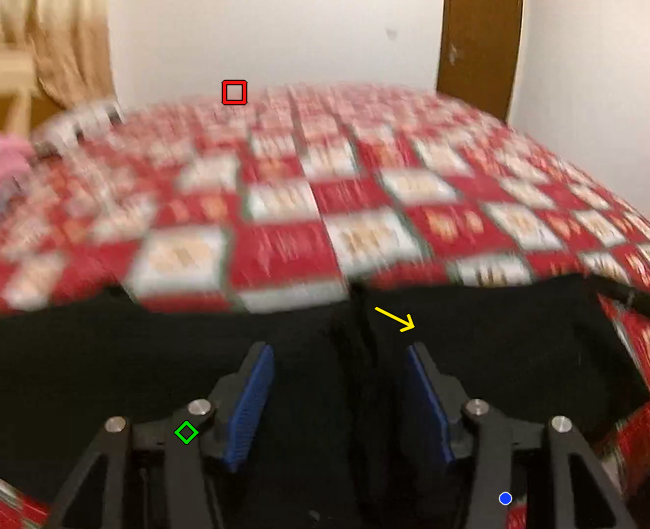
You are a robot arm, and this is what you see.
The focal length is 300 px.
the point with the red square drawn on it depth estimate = 187.1 cm
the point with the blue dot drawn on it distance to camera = 3.8 cm
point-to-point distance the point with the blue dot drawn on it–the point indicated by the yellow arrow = 12.8 cm
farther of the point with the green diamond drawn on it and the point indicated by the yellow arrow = the point indicated by the yellow arrow
